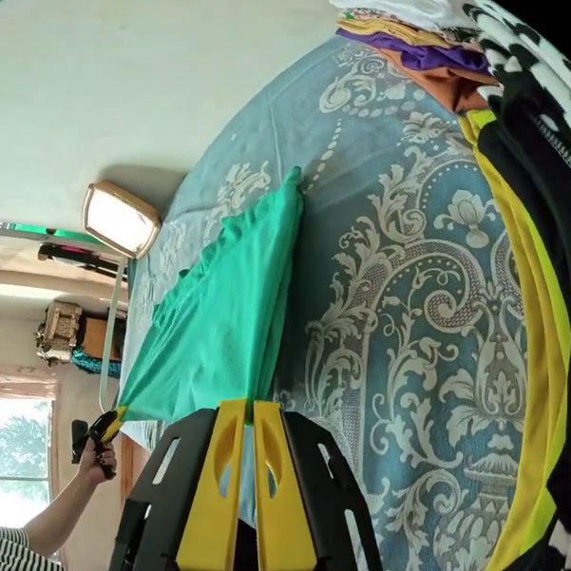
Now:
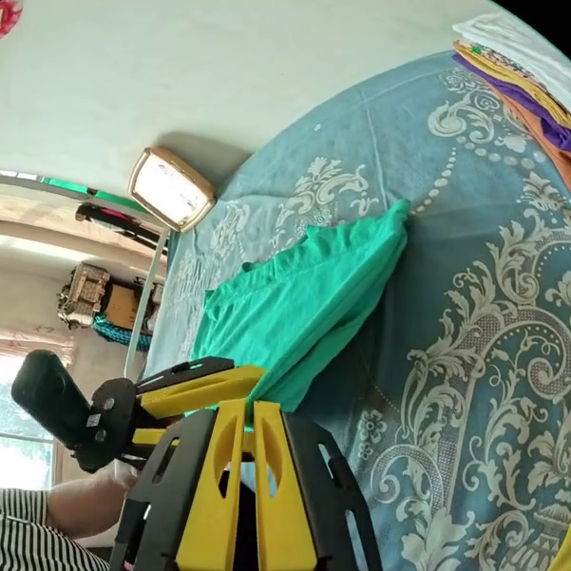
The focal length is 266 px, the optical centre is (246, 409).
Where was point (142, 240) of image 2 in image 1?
[103, 271]
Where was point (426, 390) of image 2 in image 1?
[324, 359]
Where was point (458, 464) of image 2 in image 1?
[363, 427]
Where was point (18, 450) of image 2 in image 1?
[19, 493]
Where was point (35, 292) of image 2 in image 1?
[13, 333]
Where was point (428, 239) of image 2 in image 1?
[317, 213]
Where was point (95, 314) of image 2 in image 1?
[72, 349]
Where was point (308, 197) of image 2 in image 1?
[226, 204]
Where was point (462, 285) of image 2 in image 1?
[347, 245]
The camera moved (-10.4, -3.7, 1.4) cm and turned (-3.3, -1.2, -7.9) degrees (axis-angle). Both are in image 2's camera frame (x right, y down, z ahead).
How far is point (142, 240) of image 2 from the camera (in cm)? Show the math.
In image 1: (103, 271)
Lens distortion: too large to triangulate
Estimated depth ≈ 135.8 cm
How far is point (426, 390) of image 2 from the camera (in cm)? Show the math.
In image 1: (324, 359)
Lens distortion: too large to triangulate
Estimated depth ≈ 25.9 cm
